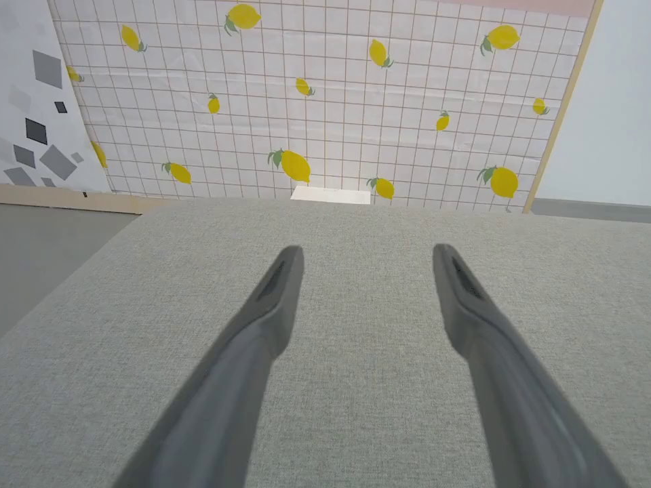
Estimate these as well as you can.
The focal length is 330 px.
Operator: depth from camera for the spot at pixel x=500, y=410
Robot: 60 mm
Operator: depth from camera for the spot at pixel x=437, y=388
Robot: 214 mm
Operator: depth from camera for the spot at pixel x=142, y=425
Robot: 207 mm
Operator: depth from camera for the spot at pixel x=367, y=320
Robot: 262 mm
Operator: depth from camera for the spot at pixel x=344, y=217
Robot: 405 mm
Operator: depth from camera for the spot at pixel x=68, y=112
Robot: 913 mm
